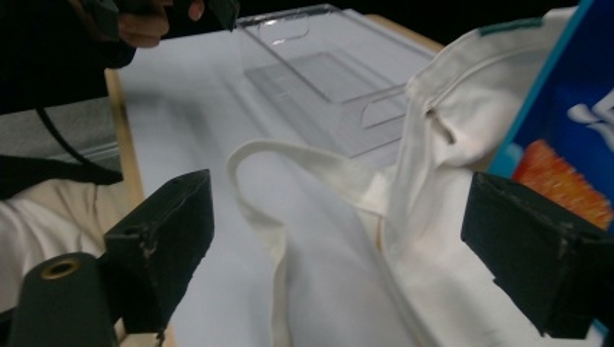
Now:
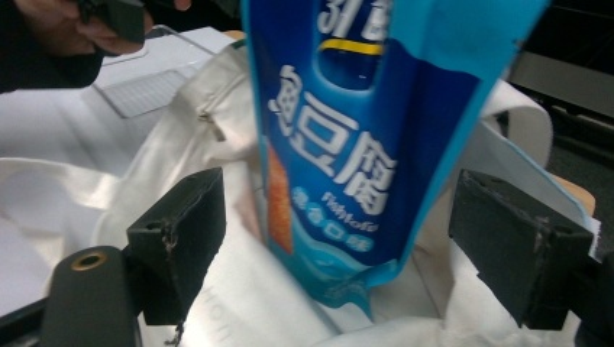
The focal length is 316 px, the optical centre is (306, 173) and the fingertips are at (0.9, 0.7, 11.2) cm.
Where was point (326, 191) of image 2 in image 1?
out of view
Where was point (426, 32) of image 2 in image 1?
out of view
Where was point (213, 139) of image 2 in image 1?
[442, 140]
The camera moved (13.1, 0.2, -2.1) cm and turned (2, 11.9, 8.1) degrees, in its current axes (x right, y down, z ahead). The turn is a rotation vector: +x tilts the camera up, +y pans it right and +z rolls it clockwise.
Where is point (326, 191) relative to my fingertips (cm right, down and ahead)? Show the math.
Match in image 1: out of view, so can't triangulate
Estimated depth ~ 17.7 cm
Right of the camera = (x - centre x) * depth / focal length = (326 - 306) * 17.7 / 316 = 1.1 cm
Down from the camera = (y - centre y) * depth / focal length = (191 - 173) * 17.7 / 316 = 1.0 cm
Offset = (right, down, depth) - fingertips = (1.1, 1.0, 17.7) - (0.9, 0.7, 11.2) = (0.2, 0.3, 6.5) cm
Between the fingers? no
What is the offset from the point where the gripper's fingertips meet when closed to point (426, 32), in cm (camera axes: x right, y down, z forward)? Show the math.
Match in image 1: out of view, so can't triangulate
Estimated depth ~ 10.8 cm
Right of the camera = (x - centre x) * depth / focal length = (426 - 306) * 10.8 / 316 = 4.1 cm
Down from the camera = (y - centre y) * depth / focal length = (32 - 173) * 10.8 / 316 = -4.8 cm
Offset = (right, down, depth) - fingertips = (4.1, -4.8, 10.8) - (0.9, 0.7, 11.2) = (3.2, -5.5, -0.4) cm
Between the fingers? no
